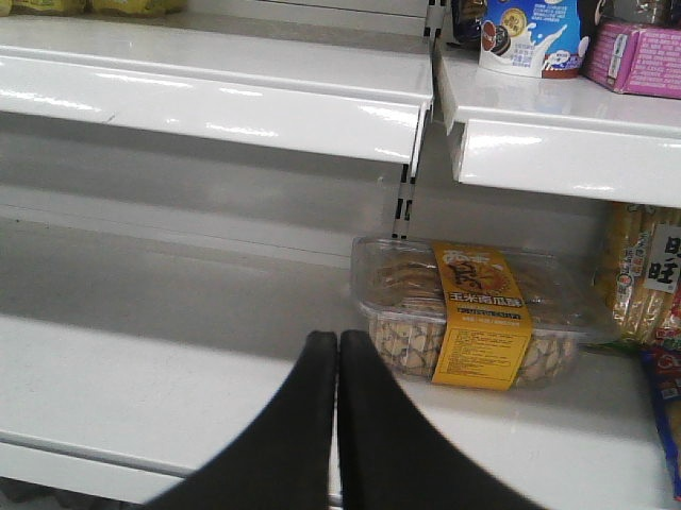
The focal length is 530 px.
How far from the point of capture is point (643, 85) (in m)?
0.30

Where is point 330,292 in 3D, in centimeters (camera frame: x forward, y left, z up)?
(64.1, 1.4, -6.5)

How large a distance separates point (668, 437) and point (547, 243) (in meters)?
0.26

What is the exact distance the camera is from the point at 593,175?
0.23 m

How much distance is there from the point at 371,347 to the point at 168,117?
20.9cm

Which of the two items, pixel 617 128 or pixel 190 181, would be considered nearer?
pixel 617 128

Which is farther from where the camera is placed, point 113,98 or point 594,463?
point 594,463

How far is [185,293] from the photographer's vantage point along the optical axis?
2.023 feet

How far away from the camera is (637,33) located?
0.29 m

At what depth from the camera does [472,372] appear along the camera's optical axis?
19.29 inches

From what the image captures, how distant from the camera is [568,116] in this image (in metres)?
0.23

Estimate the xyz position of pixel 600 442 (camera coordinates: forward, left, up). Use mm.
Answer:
(455, -223, -175)

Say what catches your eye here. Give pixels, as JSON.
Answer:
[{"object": "clear snack box", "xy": [468, 319]}]

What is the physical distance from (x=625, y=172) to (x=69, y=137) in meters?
0.67

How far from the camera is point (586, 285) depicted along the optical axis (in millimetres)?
537

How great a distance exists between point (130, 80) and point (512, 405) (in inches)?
16.45

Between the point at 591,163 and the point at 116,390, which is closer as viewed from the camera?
the point at 591,163

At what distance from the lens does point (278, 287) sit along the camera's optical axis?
2.112 feet
